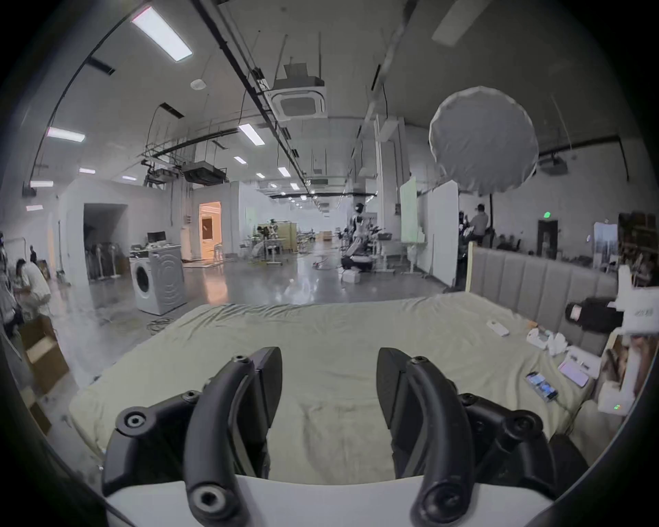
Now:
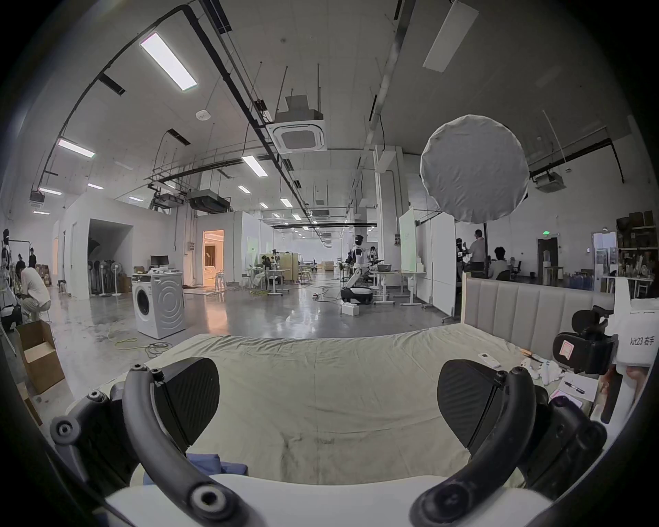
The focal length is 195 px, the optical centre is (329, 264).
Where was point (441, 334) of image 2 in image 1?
[448, 301]
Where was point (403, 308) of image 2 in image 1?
[404, 277]
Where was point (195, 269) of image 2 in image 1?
[193, 243]
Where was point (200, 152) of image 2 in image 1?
[194, 123]
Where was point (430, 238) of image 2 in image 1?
[431, 209]
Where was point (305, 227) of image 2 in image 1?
[303, 197]
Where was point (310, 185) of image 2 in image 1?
[308, 154]
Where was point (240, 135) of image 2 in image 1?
[236, 104]
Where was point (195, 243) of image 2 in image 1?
[192, 216]
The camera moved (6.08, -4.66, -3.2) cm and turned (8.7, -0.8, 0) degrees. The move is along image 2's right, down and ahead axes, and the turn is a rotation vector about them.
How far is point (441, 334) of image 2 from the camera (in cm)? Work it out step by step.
Same point in image 1: (448, 301)
Lens distortion: too large to triangulate
Depth by eye ≈ 108.5 cm
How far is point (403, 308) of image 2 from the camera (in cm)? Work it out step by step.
Same point in image 1: (404, 277)
Lens distortion: small
Corrected for the turn = (404, 277) rotated by (-8.7, 0.8, 0) degrees = (409, 307)
Shift in x = 409 - 403 = 6 px, too small to triangulate
Depth by eye ≈ 368.1 cm
